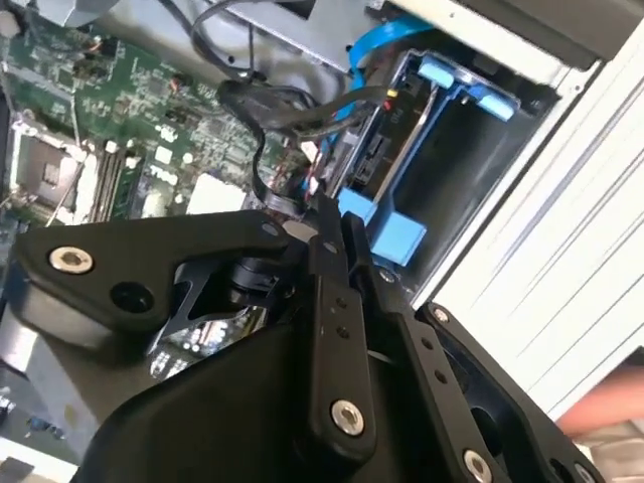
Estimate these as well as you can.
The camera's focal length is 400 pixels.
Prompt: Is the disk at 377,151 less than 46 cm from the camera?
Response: yes

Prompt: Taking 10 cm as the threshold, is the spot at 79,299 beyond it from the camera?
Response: no

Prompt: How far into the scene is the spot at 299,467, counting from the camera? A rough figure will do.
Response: The depth is 6 cm.

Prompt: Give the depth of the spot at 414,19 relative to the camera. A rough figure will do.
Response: Close to 17 cm.

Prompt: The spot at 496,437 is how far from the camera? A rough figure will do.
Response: About 9 cm.

